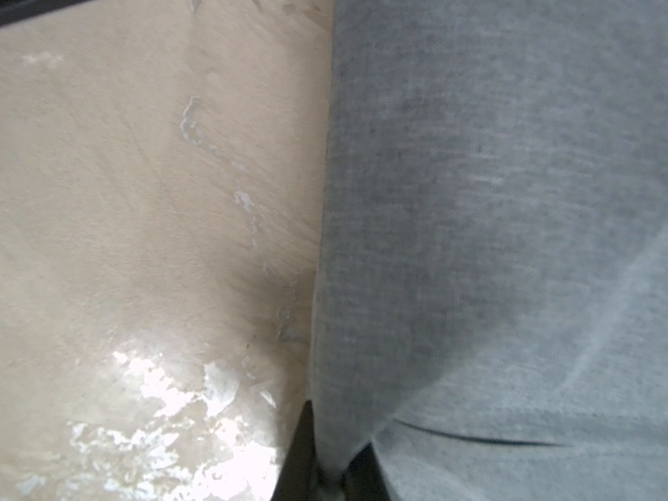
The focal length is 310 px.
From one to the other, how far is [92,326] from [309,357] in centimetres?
8.4

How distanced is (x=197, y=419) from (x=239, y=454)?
0.88 inches

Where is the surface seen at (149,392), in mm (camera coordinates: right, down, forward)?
(-72, 52, 123)

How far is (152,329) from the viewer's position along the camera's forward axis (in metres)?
0.12

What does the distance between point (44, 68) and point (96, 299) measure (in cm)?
8.2

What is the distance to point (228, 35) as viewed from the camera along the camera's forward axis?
0.410 feet

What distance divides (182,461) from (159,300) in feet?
0.20

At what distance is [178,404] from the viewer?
12.5 centimetres

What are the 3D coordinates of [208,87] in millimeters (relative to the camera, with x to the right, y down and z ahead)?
(-51, -62, 124)

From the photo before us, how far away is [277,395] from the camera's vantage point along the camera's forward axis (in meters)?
0.13

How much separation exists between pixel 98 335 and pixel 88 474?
0.161 feet

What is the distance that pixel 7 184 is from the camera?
0.367 ft

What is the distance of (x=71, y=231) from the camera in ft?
0.38

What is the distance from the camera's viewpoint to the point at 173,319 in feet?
0.41

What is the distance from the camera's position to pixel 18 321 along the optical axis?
114 millimetres

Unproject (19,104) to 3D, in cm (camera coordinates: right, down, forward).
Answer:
(-11.4, -5.0, 11.2)

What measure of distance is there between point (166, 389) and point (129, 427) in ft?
0.06

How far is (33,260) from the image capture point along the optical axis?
0.374 feet
